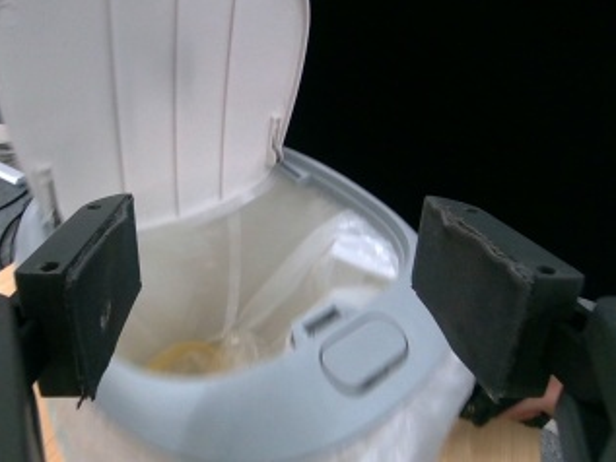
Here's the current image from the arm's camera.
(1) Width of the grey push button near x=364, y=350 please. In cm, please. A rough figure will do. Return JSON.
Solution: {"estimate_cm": 2}
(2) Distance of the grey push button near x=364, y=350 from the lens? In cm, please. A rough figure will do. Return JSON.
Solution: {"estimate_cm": 17}
